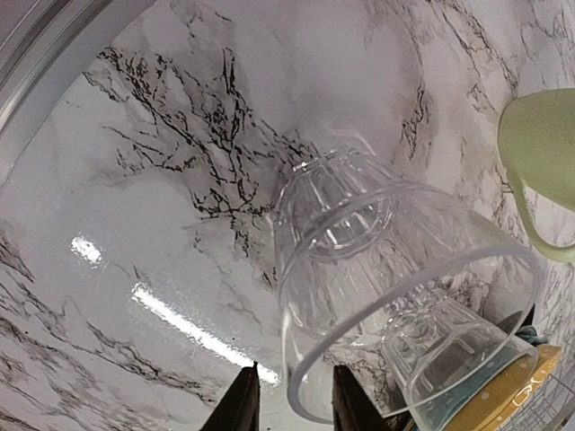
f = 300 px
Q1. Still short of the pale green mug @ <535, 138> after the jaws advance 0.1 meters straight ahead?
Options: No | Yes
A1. No

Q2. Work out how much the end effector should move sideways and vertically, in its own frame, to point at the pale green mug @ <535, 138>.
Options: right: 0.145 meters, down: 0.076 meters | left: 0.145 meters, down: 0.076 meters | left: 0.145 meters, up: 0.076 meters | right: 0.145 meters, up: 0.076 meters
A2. right: 0.145 meters, up: 0.076 meters

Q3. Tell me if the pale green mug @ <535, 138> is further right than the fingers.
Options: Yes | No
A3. Yes

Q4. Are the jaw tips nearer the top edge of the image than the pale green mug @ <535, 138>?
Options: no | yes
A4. no

